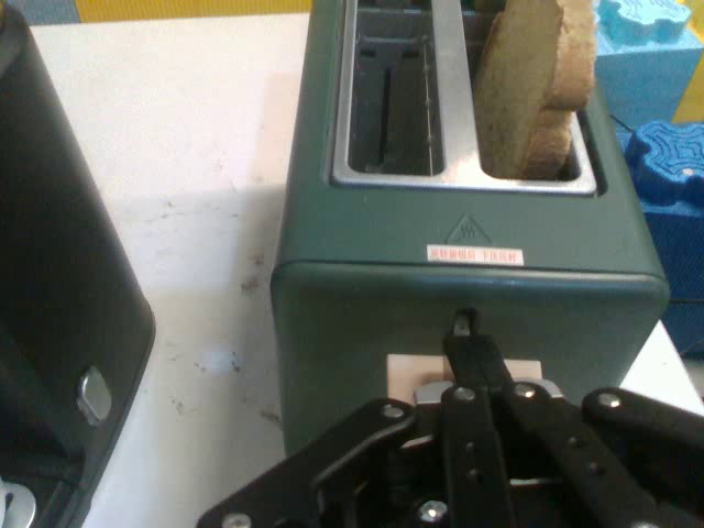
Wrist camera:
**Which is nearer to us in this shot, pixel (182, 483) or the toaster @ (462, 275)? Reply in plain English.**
Between pixel (182, 483) and the toaster @ (462, 275), the one closer to the camera is the toaster @ (462, 275).

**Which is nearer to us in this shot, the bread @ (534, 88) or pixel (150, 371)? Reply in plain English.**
Between the bread @ (534, 88) and pixel (150, 371), the one closer to the camera is the bread @ (534, 88).

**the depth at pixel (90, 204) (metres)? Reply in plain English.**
Along the camera's viewing axis, pixel (90, 204) is 0.296m out.

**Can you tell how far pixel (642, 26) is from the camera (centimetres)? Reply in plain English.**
Relative to the camera, pixel (642, 26) sits at a depth of 107.5cm.

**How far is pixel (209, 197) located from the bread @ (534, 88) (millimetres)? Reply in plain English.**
Pixel (209, 197) and the bread @ (534, 88) are 268mm apart.

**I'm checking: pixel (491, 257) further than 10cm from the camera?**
Yes

